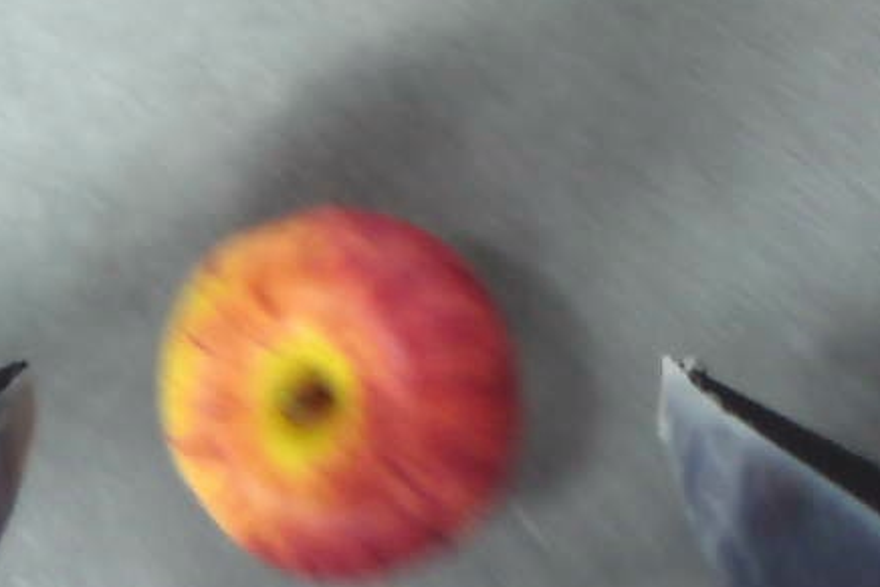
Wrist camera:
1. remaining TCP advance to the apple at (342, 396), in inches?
about 1.1 inches
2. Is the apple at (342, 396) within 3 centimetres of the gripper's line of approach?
yes
